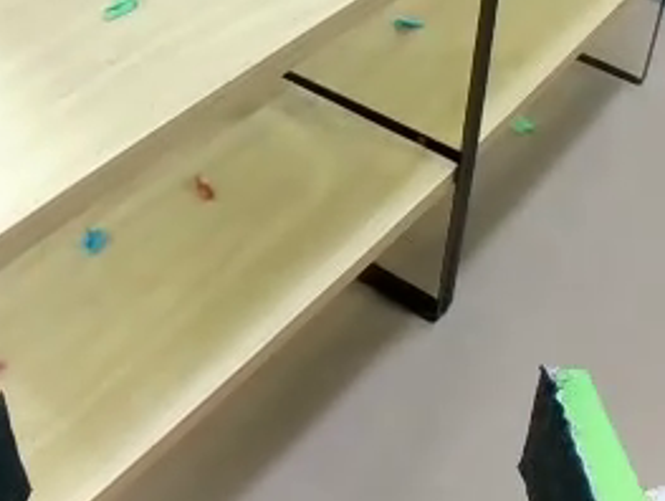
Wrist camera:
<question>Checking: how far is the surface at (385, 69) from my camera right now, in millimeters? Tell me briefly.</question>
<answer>667 millimetres, roughly.</answer>
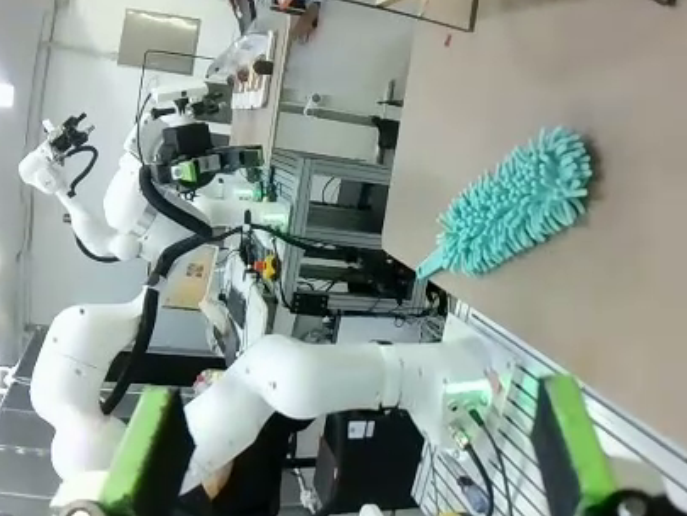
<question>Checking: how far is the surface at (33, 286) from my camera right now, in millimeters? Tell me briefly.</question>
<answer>4909 millimetres, roughly.</answer>
